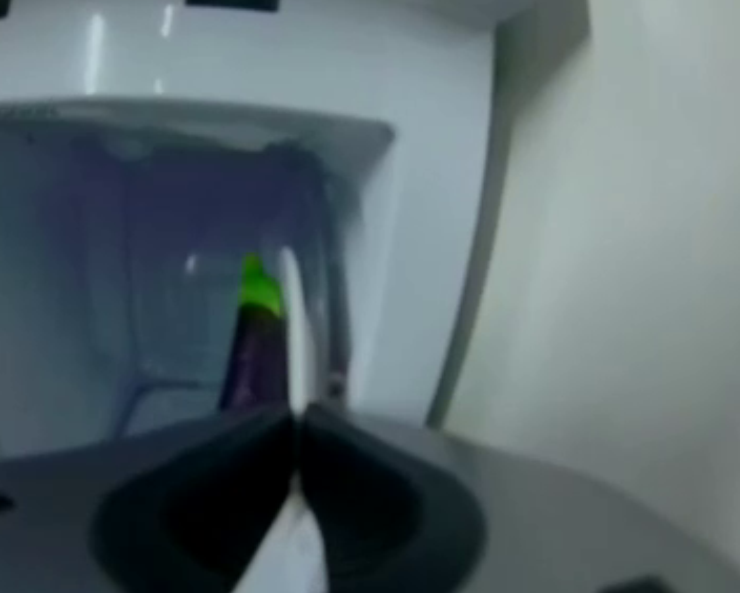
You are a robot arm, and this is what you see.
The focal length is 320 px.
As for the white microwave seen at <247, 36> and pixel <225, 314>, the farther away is pixel <225, 314>.
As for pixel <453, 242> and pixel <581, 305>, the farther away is pixel <453, 242>.
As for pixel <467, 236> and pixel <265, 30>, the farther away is pixel <467, 236>.
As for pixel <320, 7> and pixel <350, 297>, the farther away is pixel <350, 297>.
